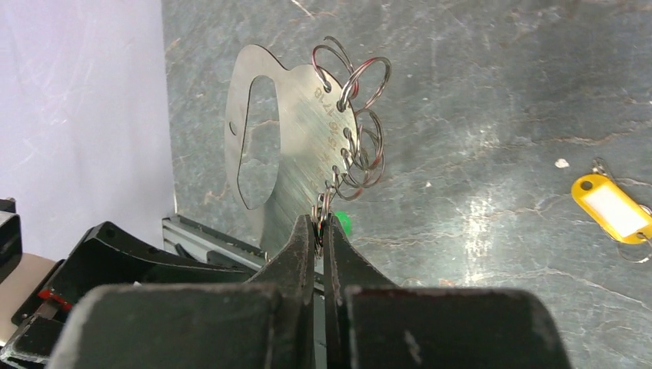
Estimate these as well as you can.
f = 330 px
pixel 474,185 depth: 26 centimeters
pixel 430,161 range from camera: 29 centimeters
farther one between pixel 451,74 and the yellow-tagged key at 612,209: pixel 451,74
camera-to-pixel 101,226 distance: 24 centimeters
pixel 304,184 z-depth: 15 centimeters
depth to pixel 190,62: 56 centimeters
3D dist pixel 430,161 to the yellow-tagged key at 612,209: 13 centimeters
